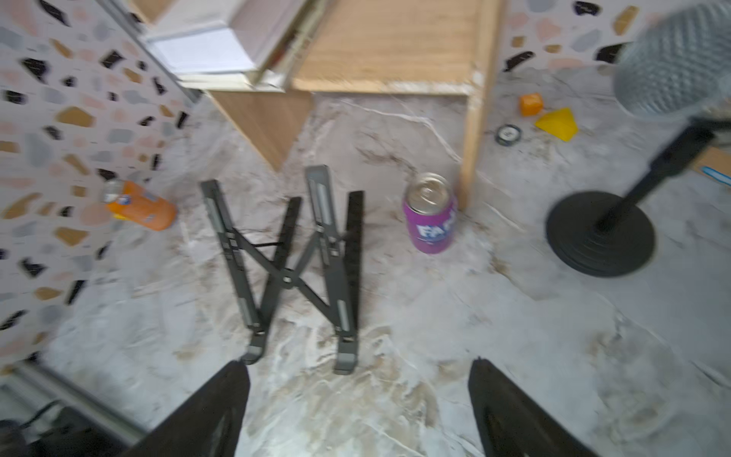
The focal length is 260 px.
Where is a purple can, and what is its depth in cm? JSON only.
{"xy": [430, 202], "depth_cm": 29.9}
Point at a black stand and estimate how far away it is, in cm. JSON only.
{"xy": [341, 261], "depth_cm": 32.3}
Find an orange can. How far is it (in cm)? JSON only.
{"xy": [135, 205], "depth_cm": 50.9}
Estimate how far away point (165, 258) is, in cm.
54.2
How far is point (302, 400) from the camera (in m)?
0.356
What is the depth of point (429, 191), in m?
0.306
